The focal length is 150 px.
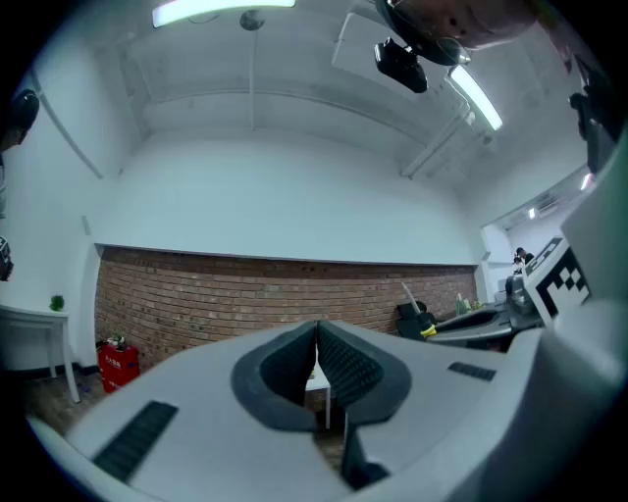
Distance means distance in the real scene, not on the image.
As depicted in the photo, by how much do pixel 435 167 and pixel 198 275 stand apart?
360.4 cm

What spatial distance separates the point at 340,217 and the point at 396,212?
76.8 cm

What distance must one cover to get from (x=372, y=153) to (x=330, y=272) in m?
1.853

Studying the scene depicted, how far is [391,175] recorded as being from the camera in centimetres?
179.5

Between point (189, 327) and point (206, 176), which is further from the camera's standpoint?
point (206, 176)

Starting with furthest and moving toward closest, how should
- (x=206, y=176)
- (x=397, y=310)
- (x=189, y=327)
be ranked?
(x=397, y=310) > (x=206, y=176) > (x=189, y=327)

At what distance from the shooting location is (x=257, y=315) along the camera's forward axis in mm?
1037

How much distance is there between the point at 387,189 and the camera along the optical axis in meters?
1.663

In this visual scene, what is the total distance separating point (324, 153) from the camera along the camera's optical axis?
5.240 ft

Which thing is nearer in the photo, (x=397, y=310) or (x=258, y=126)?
(x=397, y=310)

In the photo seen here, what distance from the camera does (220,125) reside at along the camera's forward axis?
1.378m

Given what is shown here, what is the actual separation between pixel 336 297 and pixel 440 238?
1.699 metres

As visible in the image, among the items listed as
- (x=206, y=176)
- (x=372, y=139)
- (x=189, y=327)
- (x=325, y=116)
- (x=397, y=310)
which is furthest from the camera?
(x=372, y=139)

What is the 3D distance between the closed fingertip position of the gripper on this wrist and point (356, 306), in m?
1.272

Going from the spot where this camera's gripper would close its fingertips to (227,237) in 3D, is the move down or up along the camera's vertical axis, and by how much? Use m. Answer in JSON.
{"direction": "up", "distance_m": 0.145}

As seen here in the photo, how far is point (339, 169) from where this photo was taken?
1.561 metres

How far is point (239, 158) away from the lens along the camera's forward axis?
1294mm

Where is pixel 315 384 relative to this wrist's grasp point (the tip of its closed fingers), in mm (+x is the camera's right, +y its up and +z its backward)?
(-3, -645, -497)

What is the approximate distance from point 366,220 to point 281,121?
1.597 metres

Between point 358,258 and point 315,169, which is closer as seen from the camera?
point 358,258

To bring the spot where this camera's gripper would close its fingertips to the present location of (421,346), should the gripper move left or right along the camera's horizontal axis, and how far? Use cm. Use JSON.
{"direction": "right", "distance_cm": 4.8}

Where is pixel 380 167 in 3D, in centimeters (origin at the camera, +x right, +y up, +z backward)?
(90.6, 114.3, -179.2)

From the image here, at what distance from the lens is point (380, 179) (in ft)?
5.550

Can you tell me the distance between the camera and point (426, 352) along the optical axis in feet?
0.176

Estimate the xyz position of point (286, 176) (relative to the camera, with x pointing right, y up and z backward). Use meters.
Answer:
(-0.277, 0.710, -1.342)

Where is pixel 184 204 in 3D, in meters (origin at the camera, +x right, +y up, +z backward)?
(-1.124, 0.395, -1.015)

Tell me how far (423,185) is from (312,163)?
6.092 ft
